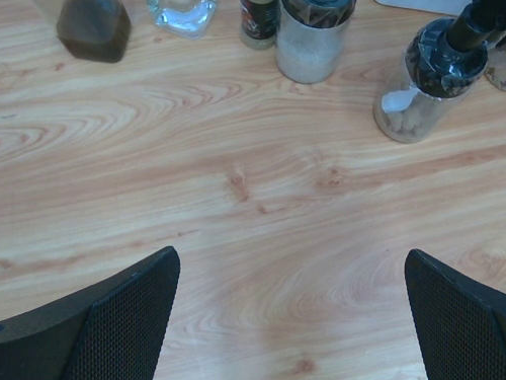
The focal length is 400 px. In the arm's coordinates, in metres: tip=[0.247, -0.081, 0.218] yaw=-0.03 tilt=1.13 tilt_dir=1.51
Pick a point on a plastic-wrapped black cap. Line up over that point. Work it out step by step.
Plastic-wrapped black cap: pixel (322, 0)
Where the gripper would land: (275, 290)
Error right in the image ~ 0.026 m
Error up in the image ~ 0.206 m
Image right, in the arm's axes = (cos(yaw), sin(yaw)) = (cos(-0.03), sin(-0.03)) = (1.000, -0.030)
Image up, in the arm's axes = (-sin(yaw), cos(yaw)) = (0.030, 1.000)
Move = error right * image right + error up * image up = 0.026 * (1.000, -0.030) + 0.206 * (0.030, 1.000) = (0.032, 0.205) m
Goal = tip + move = (0.247, -0.081) + (0.032, 0.205) = (0.279, 0.124) m
Distance to move = sqrt(0.032**2 + 0.205**2) = 0.207 m
Lined up before moving (within 0.02 m)? 0.207 >= 0.02, so no
